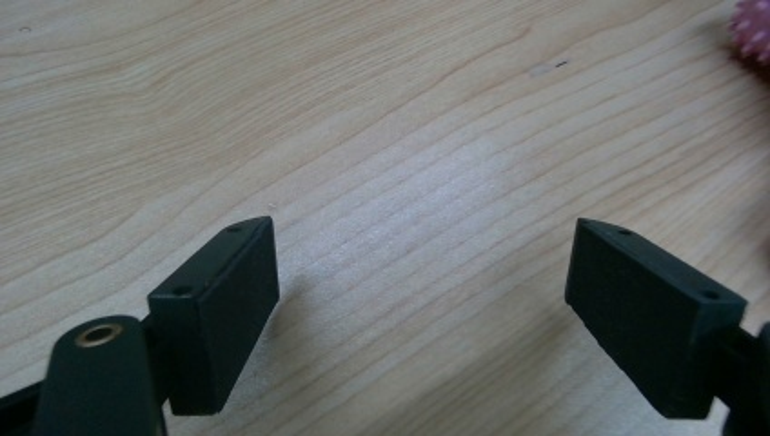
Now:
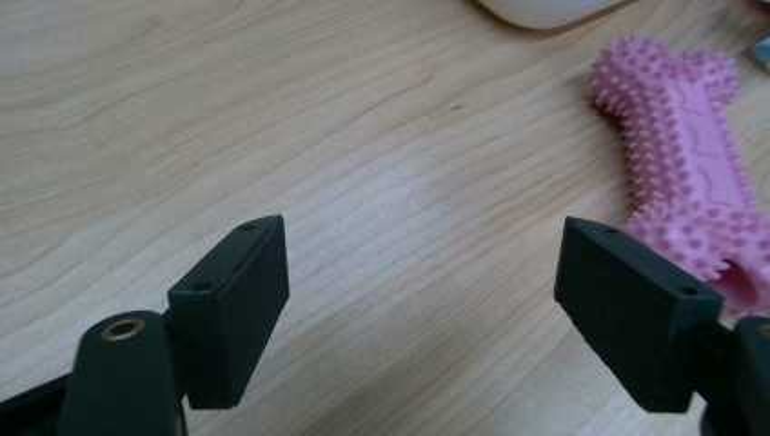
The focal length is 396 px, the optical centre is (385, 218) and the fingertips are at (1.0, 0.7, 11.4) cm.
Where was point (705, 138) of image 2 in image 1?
out of view
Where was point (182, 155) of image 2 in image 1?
[255, 120]
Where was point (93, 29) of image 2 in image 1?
out of view
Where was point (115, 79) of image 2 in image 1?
[183, 41]
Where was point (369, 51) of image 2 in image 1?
[455, 3]
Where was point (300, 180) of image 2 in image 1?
[384, 147]
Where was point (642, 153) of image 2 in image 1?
out of view
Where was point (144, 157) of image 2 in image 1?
[214, 122]
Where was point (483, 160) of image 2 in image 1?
[599, 124]
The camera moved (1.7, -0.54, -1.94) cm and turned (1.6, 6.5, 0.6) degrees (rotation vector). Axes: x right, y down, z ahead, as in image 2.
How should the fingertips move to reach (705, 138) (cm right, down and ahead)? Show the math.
In image 1: out of view, so can't triangulate
Depth by eye ≈ 14.0 cm
Right of the camera ≈ 11.5 cm
Down from the camera ≈ -2.8 cm
From the fingertips = (right, down, depth) − fingertips = (11.5, -2.8, 14.0) − (1.0, 0.7, 11.4) = (10.5, -3.5, 2.6) cm
Between the fingers? no
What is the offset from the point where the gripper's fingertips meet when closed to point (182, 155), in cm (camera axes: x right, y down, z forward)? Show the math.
In image 1: (255, 120)
Lens distortion: small
With the camera's turn undone = (255, 120) rotated by (-1.6, -6.5, -0.6) degrees = (203, 129)
Disparity in y = 129 − 155 = -26 px
Pixels from centre = 129 − 218 = -89 px
Depth = (focal length × move down − pixels from centre × move ahead) / disparity = (396 × (-0.54) − (-89) × (-1.94)) / (-26) = (-213.84 − 172.66) / (-26) = -386.5 / (-26) = 14.9 cm
Right of the camera = (x − centre x) × depth / focal length = (182 − 385) × 14.9 / 396 = -7.6 cm
Down from the camera = (y − centre y) × depth / focal length = (155 − 218) × 14.9 / 396 = -2.4 cm
From the fingertips = (right, down, depth) − fingertips = (-7.6, -2.4, 14.9) − (1.0, 0.7, 11.4) = (-8.6, -3.1, 3.5) cm
Between the fingers? no
